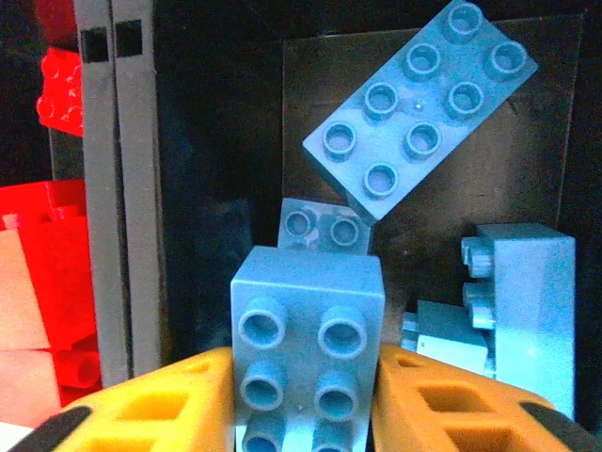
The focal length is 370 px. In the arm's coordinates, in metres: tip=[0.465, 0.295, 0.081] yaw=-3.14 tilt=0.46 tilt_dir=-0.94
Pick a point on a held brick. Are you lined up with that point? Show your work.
Held brick: pixel (309, 358)
Where the gripper would land: (302, 366)
Gap right in the picture: about 0.005 m
Gap up in the picture: about 0.008 m
Picture right, in the arm's axes = (cos(yaw), sin(yaw)) = (cos(-3.14), sin(-3.14)) = (-1.000, -0.002)
Picture up, in the arm's axes = (-sin(yaw), cos(yaw)) = (0.002, -1.000)
Move = gap right * picture right + gap up * picture up = 0.005 * (-1.000, -0.002) + 0.008 * (0.002, -1.000) = (-0.005, -0.008) m
New position = tip + move = (0.465, 0.295) + (-0.005, -0.008) = (0.460, 0.287) m
Length of the move = sqrt((-0.005)^2 + (-0.008)^2) = 0.009 m
Lined up (within 0.02 m)? 0.009 < 0.02, so yes
